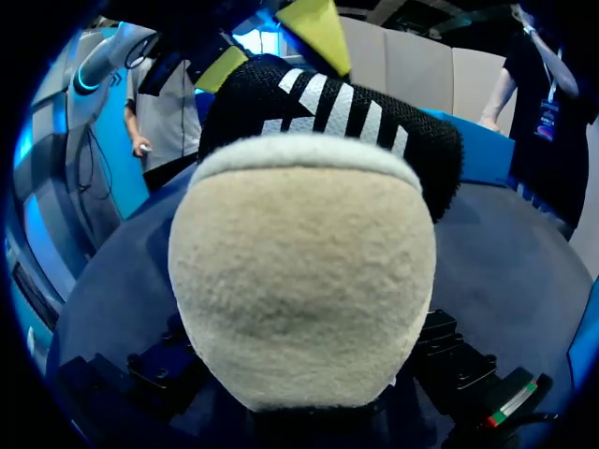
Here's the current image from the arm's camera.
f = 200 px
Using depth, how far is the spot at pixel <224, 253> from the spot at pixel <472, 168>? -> It comes to 50.2 cm.
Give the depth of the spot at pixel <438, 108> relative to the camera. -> About 153.5 cm from the camera.
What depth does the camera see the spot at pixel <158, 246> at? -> 19.9 cm or so.
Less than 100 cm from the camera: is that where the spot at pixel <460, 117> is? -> no
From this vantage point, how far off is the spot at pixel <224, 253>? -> The depth is 3.9 cm.
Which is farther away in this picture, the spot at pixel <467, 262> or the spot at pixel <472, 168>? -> The spot at pixel <472, 168> is further away.
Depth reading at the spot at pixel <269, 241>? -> About 3.9 cm.
